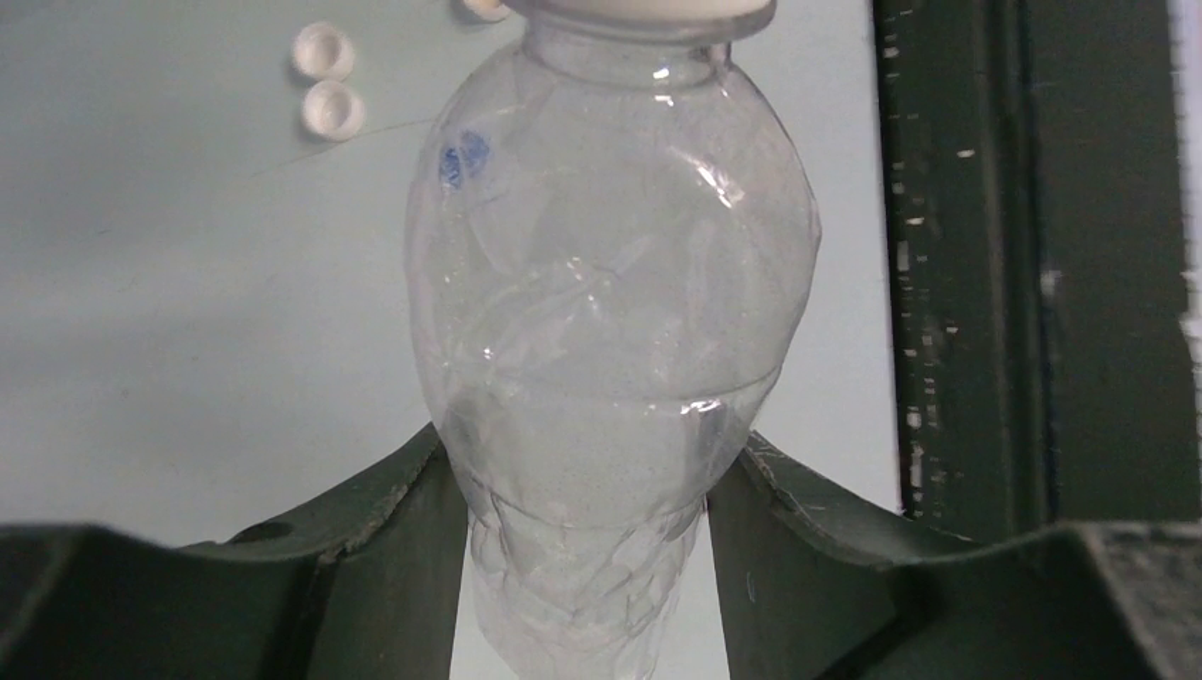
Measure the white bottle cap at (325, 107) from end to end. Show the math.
Actual size ≈ 3.5 cm
Edges: (305, 97), (360, 125)
Size in the image = sqrt((360 - 305)^2 + (125 - 97)^2) = 62 px
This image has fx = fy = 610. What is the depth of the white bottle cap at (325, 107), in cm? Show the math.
Depth = focal length * actual size / size in the image = 610 * 3.5 / 62 = 34.4 cm
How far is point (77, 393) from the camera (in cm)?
38.9
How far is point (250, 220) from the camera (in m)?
0.365
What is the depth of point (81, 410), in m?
0.388
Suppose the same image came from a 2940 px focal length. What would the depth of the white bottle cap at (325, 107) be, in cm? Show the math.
Depth = focal length * actual size / size in the image = 2940 * 3.5 / 62 = 166.0 cm
